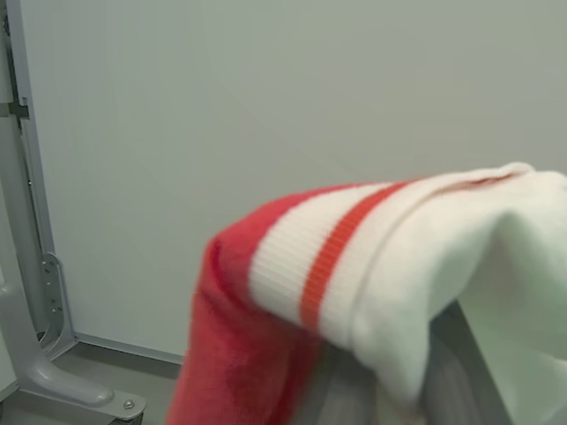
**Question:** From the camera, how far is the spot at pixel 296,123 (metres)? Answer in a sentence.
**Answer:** The distance from the camera to the spot at pixel 296,123 comes out to 0.609 meters.

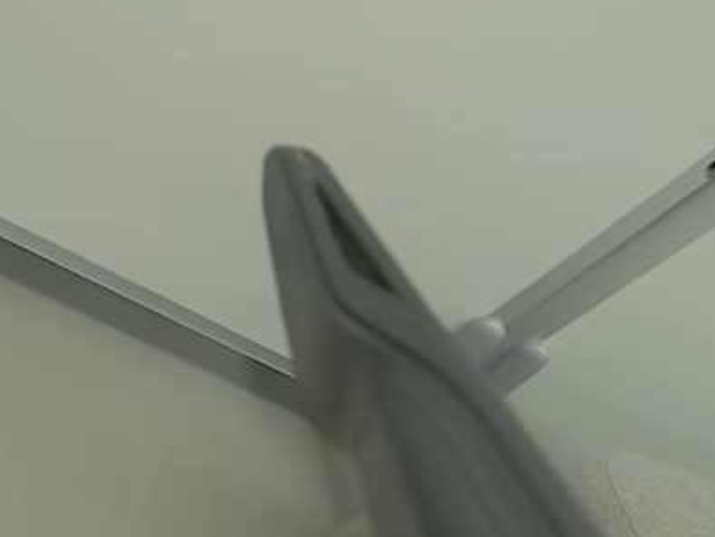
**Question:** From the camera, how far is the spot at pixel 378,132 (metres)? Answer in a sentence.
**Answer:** The distance from the camera to the spot at pixel 378,132 comes out to 0.756 meters.

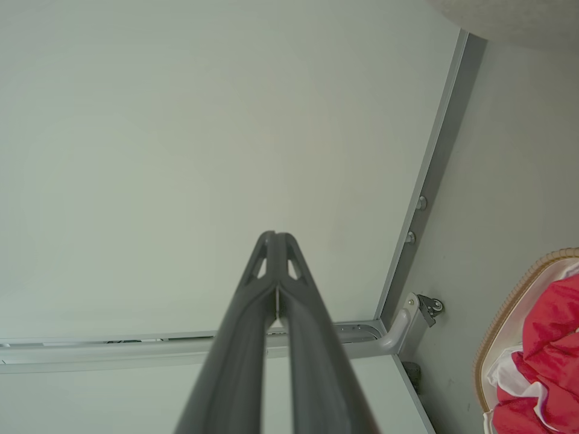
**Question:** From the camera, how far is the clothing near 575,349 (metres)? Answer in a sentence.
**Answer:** The distance from the camera to the clothing near 575,349 comes out to 0.327 meters.

